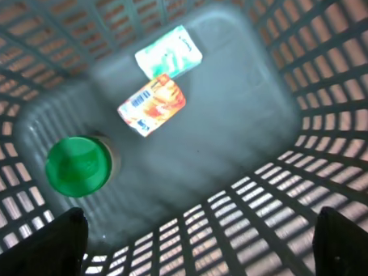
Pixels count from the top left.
Input: What would you say the width of the green-lidded jar seen at (78, 166) is?
Output: 6.8 cm.
Input: Seen from the camera, which is farther off, the green-and-white packet seen at (168, 52) or the green-lidded jar seen at (78, 166)?
Output: The green-and-white packet.
Input: Compute the norm of the vector from the green-lidded jar seen at (78, 166) to the orange packet seen at (151, 104).
Output: 10.7 cm.
